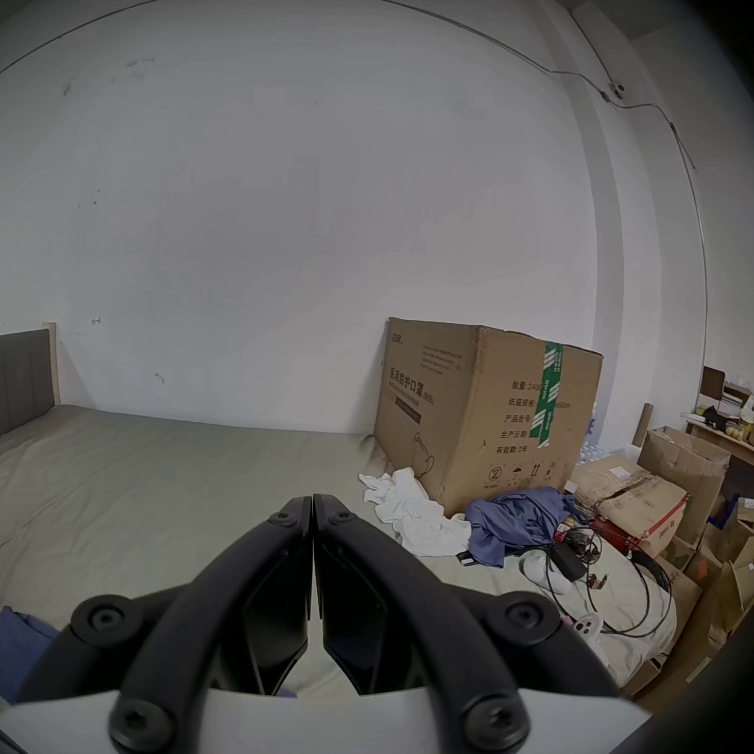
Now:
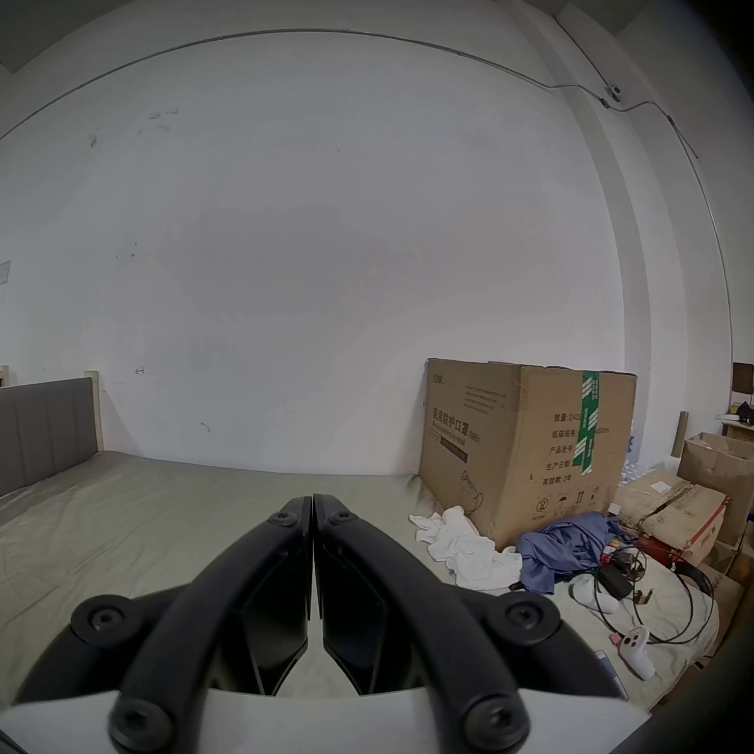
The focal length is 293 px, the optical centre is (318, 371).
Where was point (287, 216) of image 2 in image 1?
[254, 164]
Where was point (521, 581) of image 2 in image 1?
[470, 550]
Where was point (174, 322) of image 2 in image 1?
[132, 270]
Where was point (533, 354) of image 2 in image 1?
[498, 324]
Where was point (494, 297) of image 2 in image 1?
[463, 263]
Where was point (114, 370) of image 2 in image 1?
[71, 322]
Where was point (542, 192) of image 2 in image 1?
[524, 167]
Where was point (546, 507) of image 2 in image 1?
[499, 476]
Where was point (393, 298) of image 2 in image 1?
[357, 254]
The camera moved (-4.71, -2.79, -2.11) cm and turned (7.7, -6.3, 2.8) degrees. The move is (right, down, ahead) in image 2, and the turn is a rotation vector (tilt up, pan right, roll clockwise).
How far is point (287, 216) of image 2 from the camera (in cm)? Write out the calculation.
Same point in image 1: (254, 164)
Lens distortion: too large to triangulate
Depth by eye ≈ 112.1 cm
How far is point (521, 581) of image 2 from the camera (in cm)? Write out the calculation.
Same point in image 1: (470, 550)
Lens distortion: too large to triangulate
Depth by eye ≈ 43.0 cm
